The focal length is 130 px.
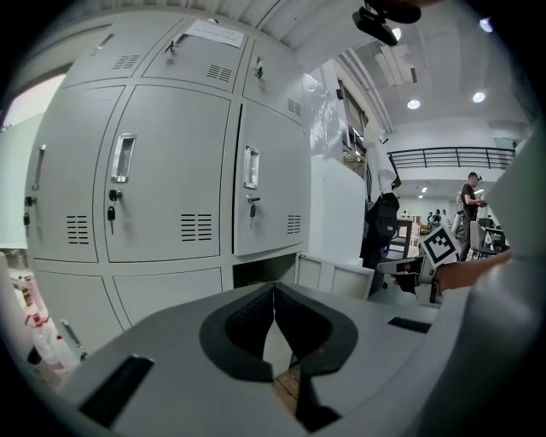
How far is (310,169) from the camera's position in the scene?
1.514 feet

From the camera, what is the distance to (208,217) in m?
0.278

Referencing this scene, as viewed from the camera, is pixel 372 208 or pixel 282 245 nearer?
pixel 282 245

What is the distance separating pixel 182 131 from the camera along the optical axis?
222mm

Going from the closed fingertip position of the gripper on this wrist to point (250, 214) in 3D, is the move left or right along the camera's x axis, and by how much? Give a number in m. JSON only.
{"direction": "left", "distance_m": 0.062}

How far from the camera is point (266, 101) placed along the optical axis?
1.096 feet

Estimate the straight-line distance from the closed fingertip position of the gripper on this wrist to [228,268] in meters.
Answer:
0.247

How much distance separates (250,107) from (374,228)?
1.173 meters

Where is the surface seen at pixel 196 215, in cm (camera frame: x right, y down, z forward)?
(-16.9, -0.9, 26.3)

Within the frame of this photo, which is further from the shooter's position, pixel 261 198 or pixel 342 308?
pixel 261 198

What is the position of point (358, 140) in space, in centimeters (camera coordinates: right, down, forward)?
(216.3, -199.5, 257.5)

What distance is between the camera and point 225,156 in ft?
0.945

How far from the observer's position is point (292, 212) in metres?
0.415

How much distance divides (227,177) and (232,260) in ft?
0.689

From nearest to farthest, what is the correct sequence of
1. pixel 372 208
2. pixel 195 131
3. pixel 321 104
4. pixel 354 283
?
pixel 195 131 → pixel 354 283 → pixel 321 104 → pixel 372 208

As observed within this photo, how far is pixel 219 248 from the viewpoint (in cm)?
30.0

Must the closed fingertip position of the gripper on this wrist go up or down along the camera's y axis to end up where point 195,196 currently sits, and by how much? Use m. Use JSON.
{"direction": "up", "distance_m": 0.104}

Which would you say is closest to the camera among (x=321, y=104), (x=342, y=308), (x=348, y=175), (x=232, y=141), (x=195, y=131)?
(x=342, y=308)

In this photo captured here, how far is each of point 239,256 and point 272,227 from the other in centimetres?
12.2

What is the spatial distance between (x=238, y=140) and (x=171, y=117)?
0.567ft

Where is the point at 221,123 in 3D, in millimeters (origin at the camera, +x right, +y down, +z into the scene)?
(-130, -246, 270)

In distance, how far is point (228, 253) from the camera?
311mm

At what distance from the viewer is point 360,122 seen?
3.224m

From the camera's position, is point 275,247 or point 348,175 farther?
point 348,175

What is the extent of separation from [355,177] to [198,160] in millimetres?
709

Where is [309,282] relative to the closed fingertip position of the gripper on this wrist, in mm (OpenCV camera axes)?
(126, 175, 324)

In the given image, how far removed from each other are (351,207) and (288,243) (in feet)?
1.359
